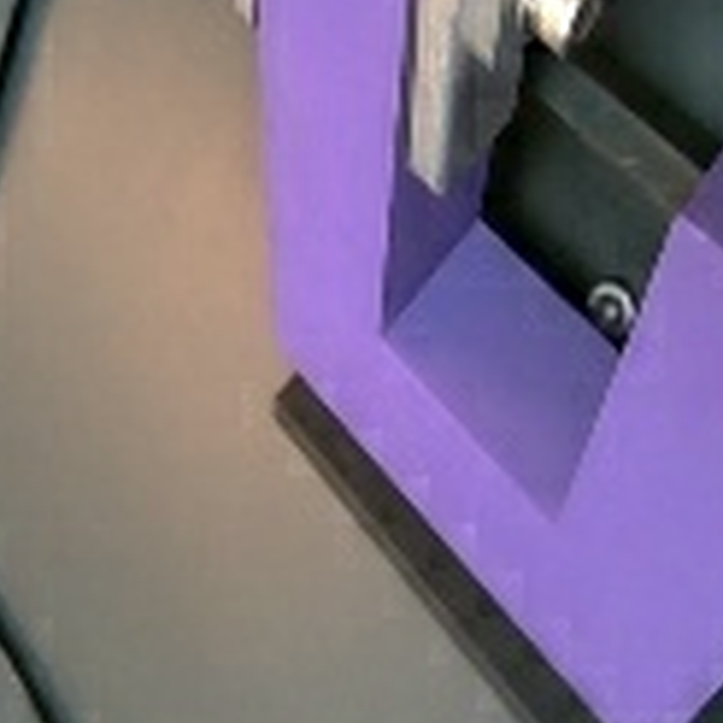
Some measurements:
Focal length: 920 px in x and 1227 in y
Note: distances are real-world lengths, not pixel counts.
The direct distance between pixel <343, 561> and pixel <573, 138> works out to 104 millimetres.
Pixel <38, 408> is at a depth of 306 millimetres.
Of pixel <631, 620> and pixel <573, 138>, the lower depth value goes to pixel <631, 620>.
